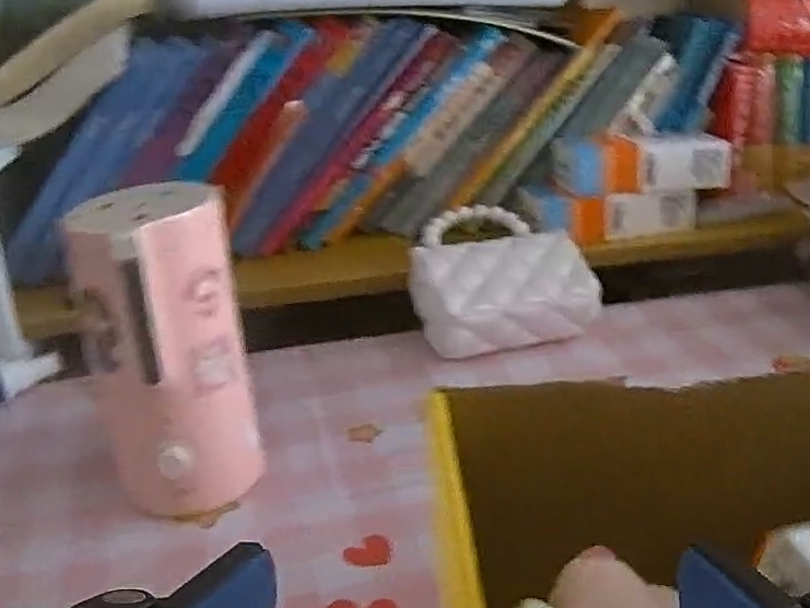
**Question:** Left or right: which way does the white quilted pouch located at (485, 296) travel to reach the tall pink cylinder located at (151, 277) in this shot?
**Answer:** left

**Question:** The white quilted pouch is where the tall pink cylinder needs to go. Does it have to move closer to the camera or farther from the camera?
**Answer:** farther

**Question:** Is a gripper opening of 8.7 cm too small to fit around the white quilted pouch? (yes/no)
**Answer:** Yes.

